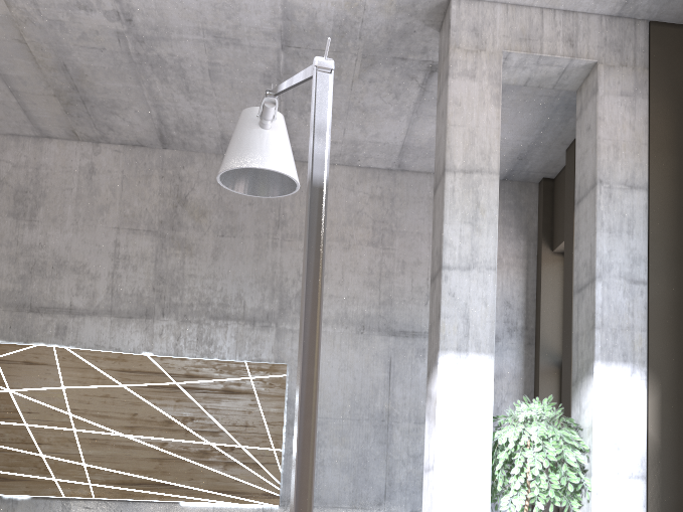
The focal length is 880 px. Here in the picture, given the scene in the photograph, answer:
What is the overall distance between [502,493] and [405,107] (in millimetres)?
3960

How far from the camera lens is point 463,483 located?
5.94m

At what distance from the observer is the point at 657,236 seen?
654cm

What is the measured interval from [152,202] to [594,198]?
5.12 metres

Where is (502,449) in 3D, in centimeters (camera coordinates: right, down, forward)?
(117, 139, 624)

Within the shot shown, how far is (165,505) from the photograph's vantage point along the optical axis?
9.02 meters

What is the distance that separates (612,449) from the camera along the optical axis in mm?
6072

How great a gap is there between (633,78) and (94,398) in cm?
593

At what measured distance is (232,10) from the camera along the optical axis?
24.2ft

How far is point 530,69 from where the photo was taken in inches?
280

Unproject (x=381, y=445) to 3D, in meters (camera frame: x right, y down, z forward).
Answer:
(0.42, 2.02, 9.34)

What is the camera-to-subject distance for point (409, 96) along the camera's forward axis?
8508 millimetres

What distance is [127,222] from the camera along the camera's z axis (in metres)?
9.84

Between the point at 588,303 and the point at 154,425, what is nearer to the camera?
the point at 588,303

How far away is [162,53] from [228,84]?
70 centimetres

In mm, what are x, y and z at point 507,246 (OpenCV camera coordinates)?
(1882, -105, 10059)

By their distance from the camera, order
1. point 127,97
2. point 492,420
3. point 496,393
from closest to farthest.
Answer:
point 492,420 < point 127,97 < point 496,393

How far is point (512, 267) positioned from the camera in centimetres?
999

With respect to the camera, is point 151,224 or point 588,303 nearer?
point 588,303

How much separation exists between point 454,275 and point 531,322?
3766mm

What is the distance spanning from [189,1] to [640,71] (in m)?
3.49

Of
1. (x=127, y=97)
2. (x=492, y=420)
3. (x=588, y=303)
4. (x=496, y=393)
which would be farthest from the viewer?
(x=496, y=393)

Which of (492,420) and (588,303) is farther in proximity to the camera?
(588,303)
